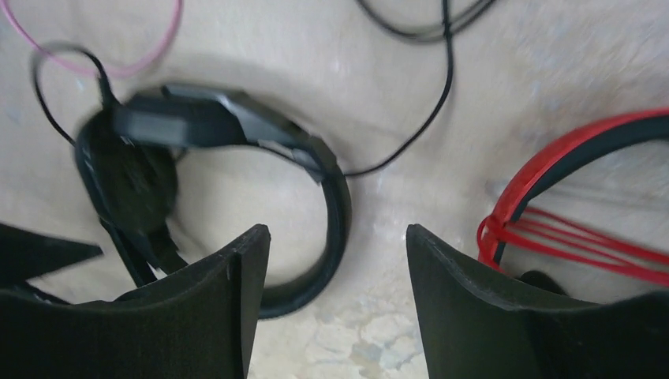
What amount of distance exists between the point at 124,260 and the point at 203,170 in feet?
0.287

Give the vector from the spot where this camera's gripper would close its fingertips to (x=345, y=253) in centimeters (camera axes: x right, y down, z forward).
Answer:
(0.5, 2.9, 11.2)

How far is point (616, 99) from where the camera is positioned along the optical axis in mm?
194

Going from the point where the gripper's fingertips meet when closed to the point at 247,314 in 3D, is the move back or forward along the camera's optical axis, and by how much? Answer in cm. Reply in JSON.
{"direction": "back", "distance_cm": 3.6}

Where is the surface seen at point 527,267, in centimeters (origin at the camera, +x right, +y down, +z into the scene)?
(12.7, 4.9, 23.1)

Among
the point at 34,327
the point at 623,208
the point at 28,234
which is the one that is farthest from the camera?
the point at 28,234

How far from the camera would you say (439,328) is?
102 millimetres

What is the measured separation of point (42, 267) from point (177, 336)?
0.281 m

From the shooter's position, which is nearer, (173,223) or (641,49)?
(641,49)

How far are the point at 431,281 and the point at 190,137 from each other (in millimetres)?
145

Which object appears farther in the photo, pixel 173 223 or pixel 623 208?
pixel 173 223

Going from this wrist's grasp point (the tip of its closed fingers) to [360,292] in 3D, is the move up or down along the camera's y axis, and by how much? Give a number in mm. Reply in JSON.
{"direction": "down", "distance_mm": 61}

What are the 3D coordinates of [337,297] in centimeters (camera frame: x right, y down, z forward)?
(-0.3, 8.2, 27.4)

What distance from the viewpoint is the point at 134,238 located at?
242 mm

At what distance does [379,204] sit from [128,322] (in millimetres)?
203

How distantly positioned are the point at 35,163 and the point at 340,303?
1.008ft

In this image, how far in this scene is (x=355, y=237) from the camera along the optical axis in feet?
0.841

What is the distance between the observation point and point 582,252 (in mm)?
220

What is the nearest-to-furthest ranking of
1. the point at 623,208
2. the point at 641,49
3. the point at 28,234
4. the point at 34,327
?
the point at 34,327
the point at 641,49
the point at 623,208
the point at 28,234

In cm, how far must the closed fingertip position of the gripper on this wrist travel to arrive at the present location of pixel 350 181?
9.9

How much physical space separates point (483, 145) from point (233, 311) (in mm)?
182

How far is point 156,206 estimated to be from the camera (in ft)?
0.810

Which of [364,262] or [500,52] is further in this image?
[364,262]

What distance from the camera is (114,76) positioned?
268 mm

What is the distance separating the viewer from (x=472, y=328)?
0.251 ft

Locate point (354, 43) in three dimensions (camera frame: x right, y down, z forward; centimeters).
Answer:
(0.9, -9.7, 22.0)

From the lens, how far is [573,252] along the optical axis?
221 mm
